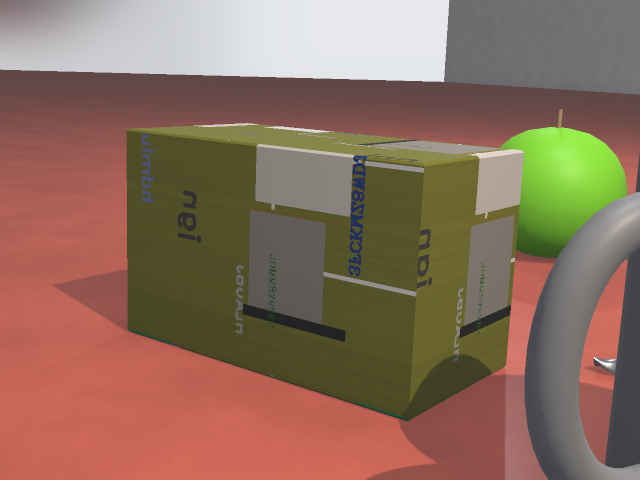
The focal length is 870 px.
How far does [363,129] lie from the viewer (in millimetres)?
1395

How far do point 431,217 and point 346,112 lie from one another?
5.285ft

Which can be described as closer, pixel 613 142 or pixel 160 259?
pixel 160 259

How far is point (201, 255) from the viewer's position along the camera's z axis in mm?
306

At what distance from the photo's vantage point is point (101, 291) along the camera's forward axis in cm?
39.2

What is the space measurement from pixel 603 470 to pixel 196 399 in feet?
0.46

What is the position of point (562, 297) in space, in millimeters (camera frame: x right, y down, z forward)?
(43, 10, 154)

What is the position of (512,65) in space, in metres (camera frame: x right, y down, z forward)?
(1.130, -1.025, 5.127)

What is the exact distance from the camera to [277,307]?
0.29 meters

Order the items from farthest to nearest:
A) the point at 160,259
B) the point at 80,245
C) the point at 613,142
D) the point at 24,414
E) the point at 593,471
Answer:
the point at 613,142 → the point at 80,245 → the point at 160,259 → the point at 24,414 → the point at 593,471

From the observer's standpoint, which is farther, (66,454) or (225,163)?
(225,163)

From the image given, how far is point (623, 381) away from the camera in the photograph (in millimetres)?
194

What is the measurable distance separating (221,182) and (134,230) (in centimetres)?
5.0

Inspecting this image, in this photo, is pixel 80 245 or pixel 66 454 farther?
pixel 80 245

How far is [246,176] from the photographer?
0.29 meters

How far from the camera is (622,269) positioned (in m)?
0.48

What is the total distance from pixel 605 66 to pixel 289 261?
4.59m

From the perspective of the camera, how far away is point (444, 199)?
0.26m

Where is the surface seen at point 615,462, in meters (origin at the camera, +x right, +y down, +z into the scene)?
(0.067, 0.050, 0.197)

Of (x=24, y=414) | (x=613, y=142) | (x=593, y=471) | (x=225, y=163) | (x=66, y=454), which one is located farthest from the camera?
(x=613, y=142)

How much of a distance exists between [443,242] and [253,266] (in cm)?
6.7

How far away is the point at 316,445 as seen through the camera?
0.799 ft

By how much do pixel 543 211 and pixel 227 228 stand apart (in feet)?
0.73
